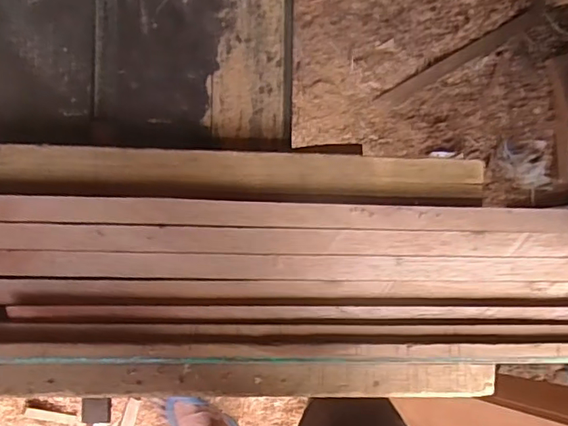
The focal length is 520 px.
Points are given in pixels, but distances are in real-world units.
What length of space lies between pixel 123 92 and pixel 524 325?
476 mm

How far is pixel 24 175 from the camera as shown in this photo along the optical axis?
49.5 centimetres

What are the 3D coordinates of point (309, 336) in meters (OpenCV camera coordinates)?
(0.024, 0.119, 0.497)

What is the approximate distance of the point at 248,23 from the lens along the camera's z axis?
1.902 ft

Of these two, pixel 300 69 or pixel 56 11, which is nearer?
pixel 56 11

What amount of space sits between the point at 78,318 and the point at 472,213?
1.337 ft

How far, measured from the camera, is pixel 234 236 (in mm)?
514

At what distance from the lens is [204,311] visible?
0.49m

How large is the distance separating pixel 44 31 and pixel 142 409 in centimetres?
90.5

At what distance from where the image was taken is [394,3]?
1384mm

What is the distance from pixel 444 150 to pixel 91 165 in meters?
1.05

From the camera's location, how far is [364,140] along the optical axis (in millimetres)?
1365

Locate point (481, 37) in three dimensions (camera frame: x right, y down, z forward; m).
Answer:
(0.499, -0.445, 1.413)

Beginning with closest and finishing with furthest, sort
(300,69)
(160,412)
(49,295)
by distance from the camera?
(49,295) → (160,412) → (300,69)

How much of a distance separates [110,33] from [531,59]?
1260mm

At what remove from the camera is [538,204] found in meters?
1.43

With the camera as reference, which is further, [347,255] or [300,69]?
[300,69]

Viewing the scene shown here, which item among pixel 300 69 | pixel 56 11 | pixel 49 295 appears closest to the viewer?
pixel 49 295

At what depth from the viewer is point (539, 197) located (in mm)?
1422

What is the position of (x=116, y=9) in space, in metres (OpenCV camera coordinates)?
(-0.184, -0.221, 0.564)

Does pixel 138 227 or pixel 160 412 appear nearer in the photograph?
pixel 138 227

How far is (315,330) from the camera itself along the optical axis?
0.50 m

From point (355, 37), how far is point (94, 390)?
114.3 centimetres
